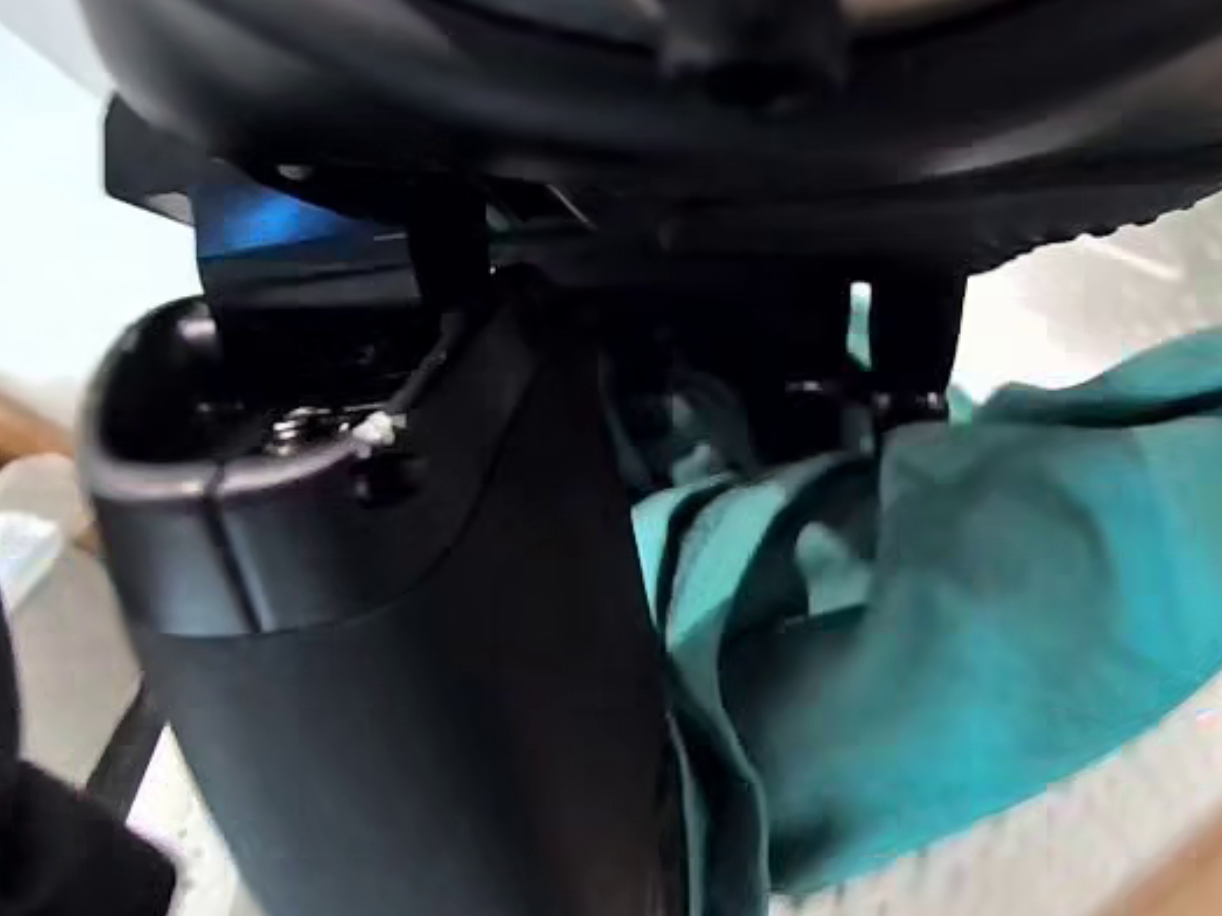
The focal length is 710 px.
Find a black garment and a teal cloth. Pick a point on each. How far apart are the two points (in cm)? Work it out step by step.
Black garment: at (26, 856), depth: about 11.6 cm
Teal cloth: at (914, 634), depth: about 12.4 cm
Difference across the image: about 15.5 cm
Depth difference = 12.4 - 11.6 = 0.8 cm
Straight-line distance = sqrt(difference across the image^2 + depth difference^2) = sqrt(15.5^2 + 0.8^2) = 15.5 cm
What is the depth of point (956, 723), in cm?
12.2
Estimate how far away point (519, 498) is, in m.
0.066
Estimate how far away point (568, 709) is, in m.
0.072
